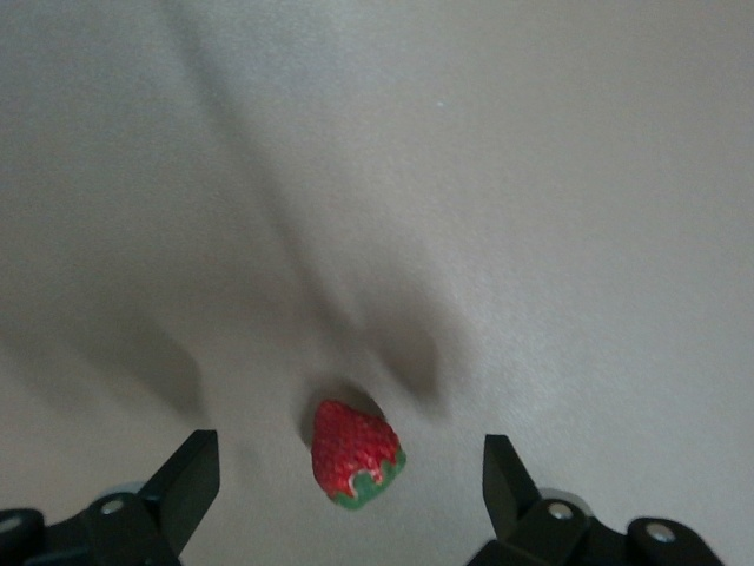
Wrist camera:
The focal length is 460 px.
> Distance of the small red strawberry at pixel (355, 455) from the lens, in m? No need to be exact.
Around 0.15 m
